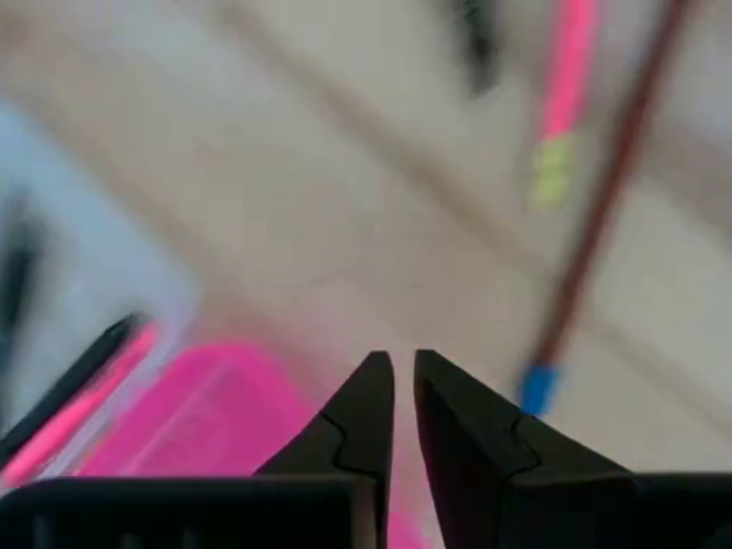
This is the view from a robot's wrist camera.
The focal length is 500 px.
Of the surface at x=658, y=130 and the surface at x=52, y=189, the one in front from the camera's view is the surface at x=658, y=130.
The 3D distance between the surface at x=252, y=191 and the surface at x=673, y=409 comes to 17 cm.
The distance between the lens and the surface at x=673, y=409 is 17 cm.
